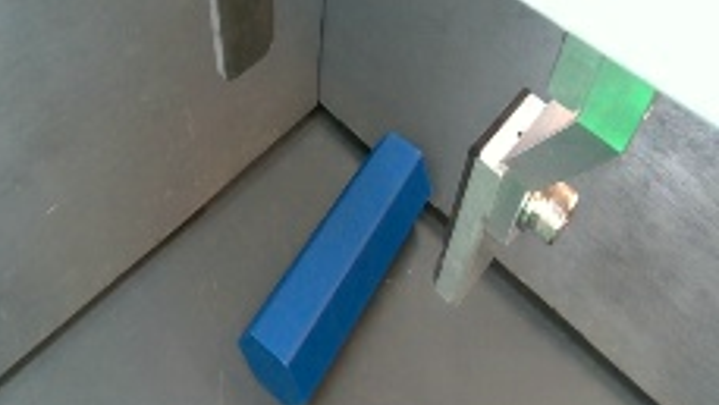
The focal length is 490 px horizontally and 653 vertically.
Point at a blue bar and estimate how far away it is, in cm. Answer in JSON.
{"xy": [337, 271], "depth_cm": 28.7}
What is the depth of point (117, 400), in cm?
29.8
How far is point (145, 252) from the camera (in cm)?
33.9
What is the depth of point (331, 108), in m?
0.403
